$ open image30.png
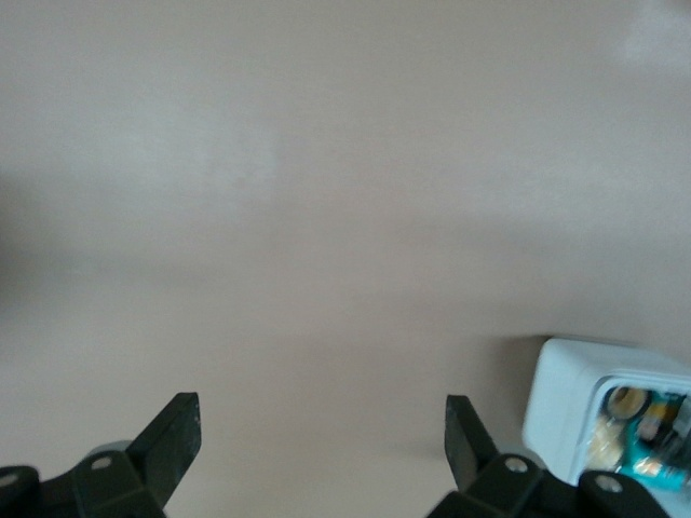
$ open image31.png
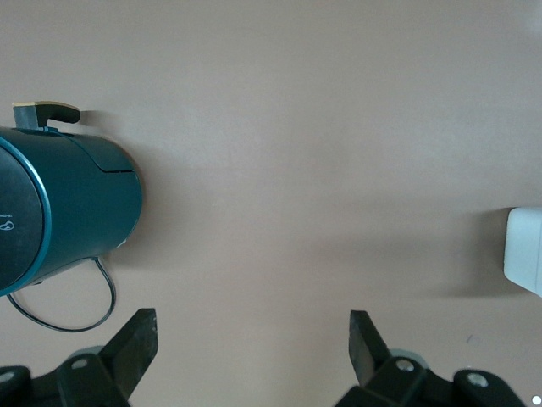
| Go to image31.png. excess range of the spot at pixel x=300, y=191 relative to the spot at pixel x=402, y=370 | 0.522m |
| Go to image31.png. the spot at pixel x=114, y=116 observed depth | 0.620m |
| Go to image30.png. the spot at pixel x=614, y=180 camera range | 0.463m |
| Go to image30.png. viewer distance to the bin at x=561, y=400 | 0.424m |
